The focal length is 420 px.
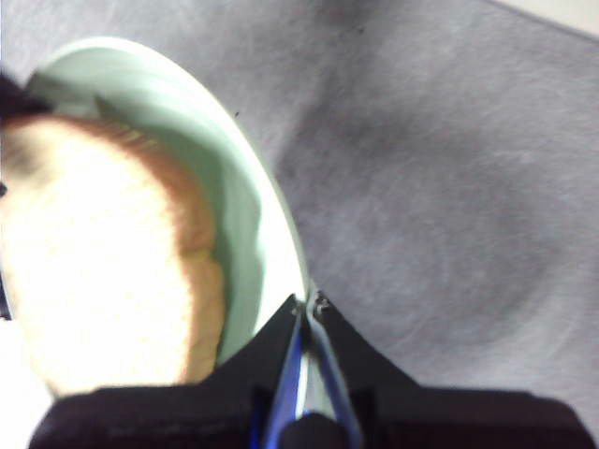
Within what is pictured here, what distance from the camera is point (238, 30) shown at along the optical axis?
37.8 centimetres

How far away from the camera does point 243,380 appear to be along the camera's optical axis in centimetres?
8.1

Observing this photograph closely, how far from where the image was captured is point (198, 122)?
16.3 cm

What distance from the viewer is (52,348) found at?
0.674ft

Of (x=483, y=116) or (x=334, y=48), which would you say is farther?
(x=334, y=48)

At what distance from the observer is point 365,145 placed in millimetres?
301

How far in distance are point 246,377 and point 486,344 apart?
0.205 metres

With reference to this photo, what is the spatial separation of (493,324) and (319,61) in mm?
228

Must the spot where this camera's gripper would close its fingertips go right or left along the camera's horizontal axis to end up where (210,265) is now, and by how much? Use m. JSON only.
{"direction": "left", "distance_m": 0.040}

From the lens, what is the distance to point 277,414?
8.0 cm

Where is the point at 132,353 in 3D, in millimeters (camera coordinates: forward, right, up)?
(185, -76, -57)

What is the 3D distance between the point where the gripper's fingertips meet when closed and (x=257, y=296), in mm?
38

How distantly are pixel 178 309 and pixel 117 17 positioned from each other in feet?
1.367

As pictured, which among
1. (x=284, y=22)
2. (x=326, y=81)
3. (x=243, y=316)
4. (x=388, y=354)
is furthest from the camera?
(x=284, y=22)

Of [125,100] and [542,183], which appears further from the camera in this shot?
[542,183]

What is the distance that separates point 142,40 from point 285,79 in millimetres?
188

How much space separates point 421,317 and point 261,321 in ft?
0.440

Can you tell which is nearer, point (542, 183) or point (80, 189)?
point (80, 189)

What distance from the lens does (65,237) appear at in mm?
190

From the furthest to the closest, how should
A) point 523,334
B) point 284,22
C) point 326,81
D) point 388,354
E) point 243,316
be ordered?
point 284,22, point 326,81, point 388,354, point 523,334, point 243,316

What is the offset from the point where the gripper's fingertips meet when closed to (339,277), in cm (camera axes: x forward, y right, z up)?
(15.8, 2.2, -1.2)

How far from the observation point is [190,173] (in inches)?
6.88

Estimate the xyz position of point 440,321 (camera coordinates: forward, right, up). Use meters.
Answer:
(0.258, 0.081, -0.060)

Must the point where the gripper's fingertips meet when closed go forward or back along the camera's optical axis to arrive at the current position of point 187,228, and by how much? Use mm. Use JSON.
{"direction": "forward", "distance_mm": 33}

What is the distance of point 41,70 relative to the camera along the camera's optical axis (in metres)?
0.180

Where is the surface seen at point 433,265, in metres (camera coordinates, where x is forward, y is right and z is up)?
(0.265, 0.079, -0.026)

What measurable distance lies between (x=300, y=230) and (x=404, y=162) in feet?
0.292
